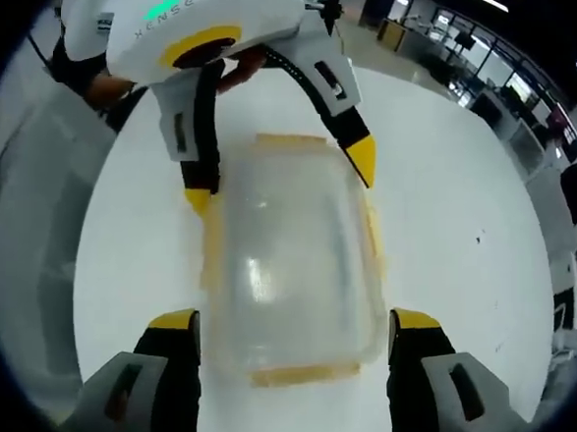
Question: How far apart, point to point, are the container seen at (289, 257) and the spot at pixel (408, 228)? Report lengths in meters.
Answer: 0.157 m.

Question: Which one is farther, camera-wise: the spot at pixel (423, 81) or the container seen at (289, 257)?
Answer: The spot at pixel (423, 81).

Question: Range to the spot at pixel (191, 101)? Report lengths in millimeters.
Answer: 101 mm.

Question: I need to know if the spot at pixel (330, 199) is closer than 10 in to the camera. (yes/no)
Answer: Yes.

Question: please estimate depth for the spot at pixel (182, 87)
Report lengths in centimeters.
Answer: 9.3 cm.

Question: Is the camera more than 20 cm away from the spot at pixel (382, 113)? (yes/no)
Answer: Yes.

